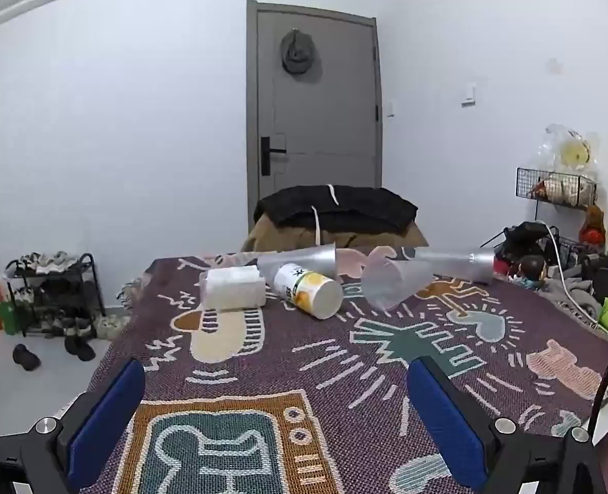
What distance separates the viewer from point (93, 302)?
1650 millimetres

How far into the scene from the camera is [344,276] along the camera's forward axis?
666mm

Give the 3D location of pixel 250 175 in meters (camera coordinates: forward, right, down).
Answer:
(1.843, -0.317, -0.431)

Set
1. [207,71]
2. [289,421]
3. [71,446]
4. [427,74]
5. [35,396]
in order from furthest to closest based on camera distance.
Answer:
1. [207,71]
2. [427,74]
3. [35,396]
4. [289,421]
5. [71,446]

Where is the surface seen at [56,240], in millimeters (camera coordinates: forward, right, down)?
(1575, -1587, -68)

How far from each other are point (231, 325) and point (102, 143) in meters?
1.713

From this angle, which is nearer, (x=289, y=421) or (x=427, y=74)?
(x=289, y=421)

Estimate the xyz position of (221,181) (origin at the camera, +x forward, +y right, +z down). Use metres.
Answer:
(1.809, -0.488, -0.397)

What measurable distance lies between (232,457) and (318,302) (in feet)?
0.895

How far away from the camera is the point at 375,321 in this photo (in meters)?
0.473

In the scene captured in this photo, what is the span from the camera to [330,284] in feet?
1.541

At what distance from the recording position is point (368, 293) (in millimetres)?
527

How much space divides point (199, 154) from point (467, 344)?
1.724 meters

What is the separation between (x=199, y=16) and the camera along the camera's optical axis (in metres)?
1.489

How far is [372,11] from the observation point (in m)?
1.750

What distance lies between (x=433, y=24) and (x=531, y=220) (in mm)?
1108

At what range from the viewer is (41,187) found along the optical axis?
145.8cm

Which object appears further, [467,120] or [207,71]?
[207,71]

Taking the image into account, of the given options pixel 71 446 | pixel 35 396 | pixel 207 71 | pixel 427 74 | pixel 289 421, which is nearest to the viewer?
pixel 71 446

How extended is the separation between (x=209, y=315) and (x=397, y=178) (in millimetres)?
1672

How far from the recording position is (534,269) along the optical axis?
21.91 inches

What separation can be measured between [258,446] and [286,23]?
84.08 inches

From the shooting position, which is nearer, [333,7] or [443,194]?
[443,194]
